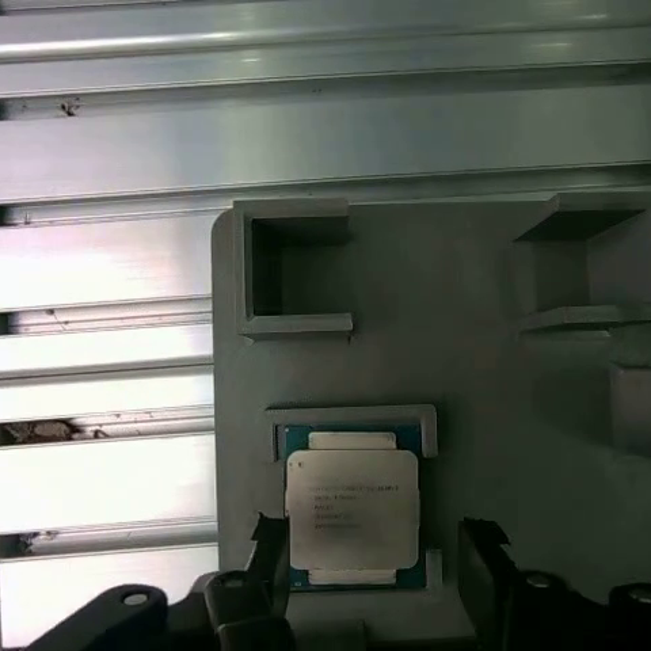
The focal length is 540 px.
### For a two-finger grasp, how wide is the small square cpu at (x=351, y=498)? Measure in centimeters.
4.3 cm.

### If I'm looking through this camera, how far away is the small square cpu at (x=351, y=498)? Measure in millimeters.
173 mm.

